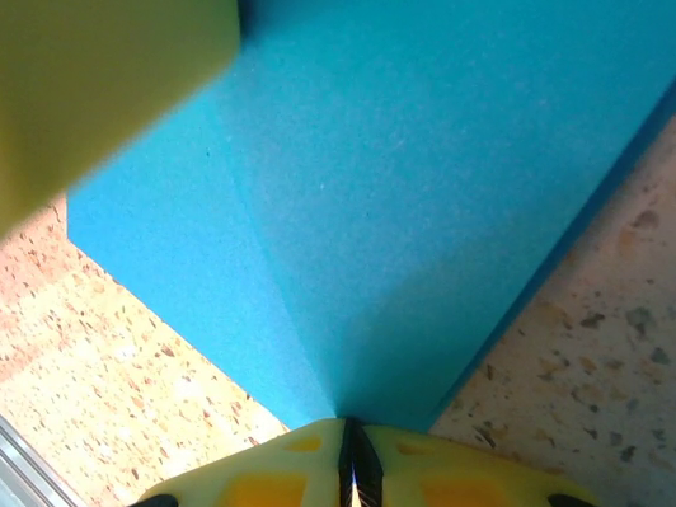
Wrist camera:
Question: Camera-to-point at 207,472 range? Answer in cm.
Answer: 6.9

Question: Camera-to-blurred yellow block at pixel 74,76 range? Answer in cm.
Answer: 4.3

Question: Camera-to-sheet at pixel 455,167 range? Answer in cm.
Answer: 5.9

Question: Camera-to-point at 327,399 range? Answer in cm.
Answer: 9.1

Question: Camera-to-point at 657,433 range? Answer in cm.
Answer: 5.9

